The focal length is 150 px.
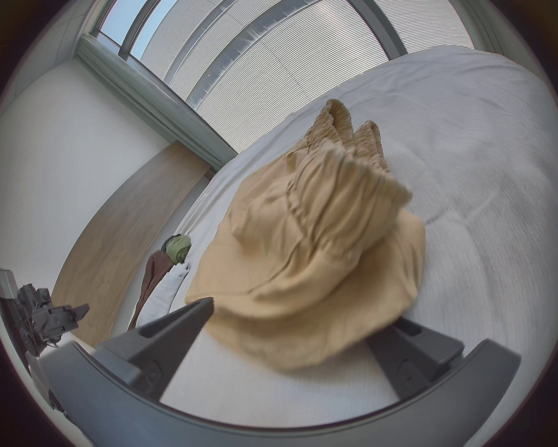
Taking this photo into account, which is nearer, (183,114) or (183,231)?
(183,231)

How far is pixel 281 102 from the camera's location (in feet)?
2.77

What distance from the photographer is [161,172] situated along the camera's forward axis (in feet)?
2.90

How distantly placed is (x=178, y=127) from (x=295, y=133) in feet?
3.61

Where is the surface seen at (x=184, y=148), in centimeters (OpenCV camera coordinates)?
(-79.5, -63.4, 106.5)

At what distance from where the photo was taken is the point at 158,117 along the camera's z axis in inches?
32.66

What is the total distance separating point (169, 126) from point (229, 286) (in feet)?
4.61

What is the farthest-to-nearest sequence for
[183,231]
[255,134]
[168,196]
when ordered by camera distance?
[255,134], [168,196], [183,231]

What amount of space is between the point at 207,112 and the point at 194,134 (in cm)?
19.9

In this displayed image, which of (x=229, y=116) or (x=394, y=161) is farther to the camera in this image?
(x=229, y=116)

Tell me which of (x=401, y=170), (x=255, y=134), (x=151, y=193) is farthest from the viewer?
(x=255, y=134)

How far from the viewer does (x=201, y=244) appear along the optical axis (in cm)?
34.0

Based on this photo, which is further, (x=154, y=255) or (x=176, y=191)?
(x=176, y=191)

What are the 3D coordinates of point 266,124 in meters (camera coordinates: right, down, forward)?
(-0.088, -0.719, 0.975)

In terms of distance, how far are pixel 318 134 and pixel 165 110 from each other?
1.36m

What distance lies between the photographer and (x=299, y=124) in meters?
0.42

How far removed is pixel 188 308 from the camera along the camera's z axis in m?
0.07

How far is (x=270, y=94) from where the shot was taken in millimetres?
811

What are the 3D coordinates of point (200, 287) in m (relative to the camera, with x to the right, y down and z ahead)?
(-0.081, 0.066, 0.138)

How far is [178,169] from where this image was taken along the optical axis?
38.88 inches

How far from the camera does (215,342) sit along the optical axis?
5.00 inches

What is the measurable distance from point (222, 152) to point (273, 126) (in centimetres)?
45.5

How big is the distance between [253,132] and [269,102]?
26.1cm
